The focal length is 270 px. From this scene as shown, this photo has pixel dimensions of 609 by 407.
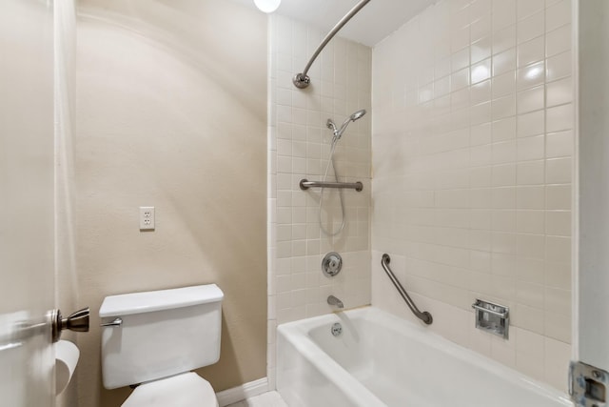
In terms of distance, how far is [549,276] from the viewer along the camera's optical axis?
3.69 feet

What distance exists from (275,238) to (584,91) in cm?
152

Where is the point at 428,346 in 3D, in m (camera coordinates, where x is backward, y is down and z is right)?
(-1.50, 0.79, 0.69)

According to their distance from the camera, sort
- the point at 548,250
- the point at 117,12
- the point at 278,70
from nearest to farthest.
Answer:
the point at 548,250 < the point at 117,12 < the point at 278,70

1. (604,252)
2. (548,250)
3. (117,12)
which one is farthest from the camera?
(117,12)

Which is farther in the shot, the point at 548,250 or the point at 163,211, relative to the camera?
the point at 163,211

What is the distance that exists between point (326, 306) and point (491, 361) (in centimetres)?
93

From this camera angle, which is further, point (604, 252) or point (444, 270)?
point (444, 270)

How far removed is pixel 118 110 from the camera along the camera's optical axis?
133 cm

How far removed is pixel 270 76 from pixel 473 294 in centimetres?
169

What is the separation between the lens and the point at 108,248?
51.5 inches

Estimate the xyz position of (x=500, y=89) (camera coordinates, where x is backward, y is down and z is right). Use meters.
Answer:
(-1.28, -0.54, 0.92)

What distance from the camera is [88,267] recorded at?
50.3 inches

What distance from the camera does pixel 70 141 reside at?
119 centimetres

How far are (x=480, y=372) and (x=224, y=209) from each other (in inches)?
60.1

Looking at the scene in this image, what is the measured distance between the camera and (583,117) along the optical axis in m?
0.30

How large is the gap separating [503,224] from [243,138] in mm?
1439

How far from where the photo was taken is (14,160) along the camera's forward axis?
1.04 ft

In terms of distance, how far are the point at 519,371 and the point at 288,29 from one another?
87.4 inches

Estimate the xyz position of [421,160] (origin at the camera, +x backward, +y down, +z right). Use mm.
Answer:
(-1670, -264, 719)

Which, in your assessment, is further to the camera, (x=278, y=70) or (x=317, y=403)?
(x=278, y=70)

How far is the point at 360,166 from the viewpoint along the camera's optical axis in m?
2.00

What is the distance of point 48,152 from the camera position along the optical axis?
0.55m
